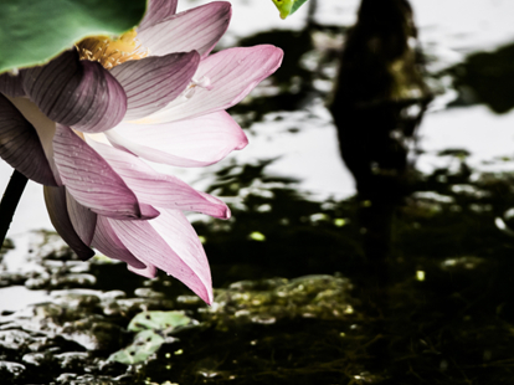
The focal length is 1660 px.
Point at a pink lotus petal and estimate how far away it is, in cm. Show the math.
Position in the image: (158, 184)
Endpoints: (88, 144), (227, 217)
Size in the image = sqrt((227 - 88)**2 + (217 - 144)**2) = 157 px
Actual size ~ 10.0 cm
Distance = focal length * actual size / size in the image = 1660 * 10.0 / 157 = 105.7 cm
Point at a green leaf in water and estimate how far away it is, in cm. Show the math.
Position in the image: (149, 335)
Endpoints: (108, 359), (181, 313)
Size in the image = sqrt((181 - 108)**2 + (359 - 313)**2) = 86 px
Actual size ~ 7.4 cm
Distance = focal length * actual size / size in the image = 1660 * 7.4 / 86 = 142.8 cm
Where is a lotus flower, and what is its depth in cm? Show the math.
Position in the image: (126, 132)
Endpoints: (46, 188), (266, 45)
Size in the image = sqrt((266 - 46)**2 + (188 - 45)**2) = 262 px
Actual size ~ 16.7 cm
Distance = focal length * actual size / size in the image = 1660 * 16.7 / 262 = 105.8 cm
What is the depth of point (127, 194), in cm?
103.2
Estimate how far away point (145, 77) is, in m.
1.047
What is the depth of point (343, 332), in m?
1.422
